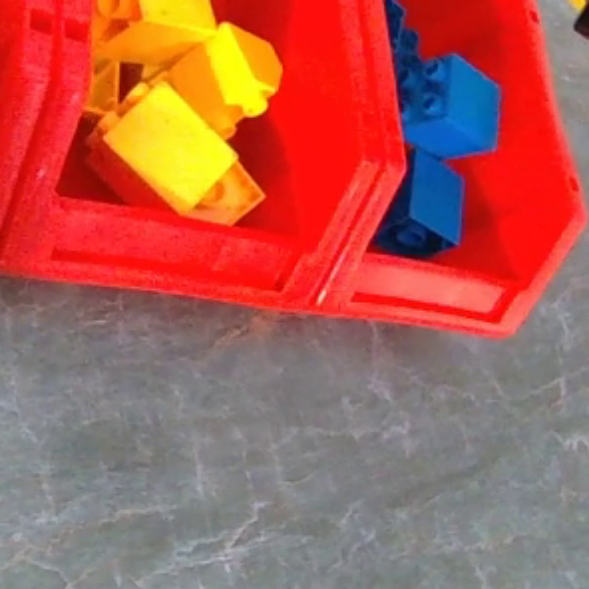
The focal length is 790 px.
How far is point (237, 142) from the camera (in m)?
0.34
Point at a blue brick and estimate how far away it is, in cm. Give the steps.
Location: (448, 102)
Edge pixels: (447, 56), (447, 158)
Size in pixels = 158 − 56 = 102 px
Physical size ≈ 4.6 cm
Distance from the camera = focal length × physical size ÷ size in pixels = 790 × 4.6 ÷ 102 = 35.6 cm
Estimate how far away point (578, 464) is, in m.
0.41
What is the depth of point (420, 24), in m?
0.41
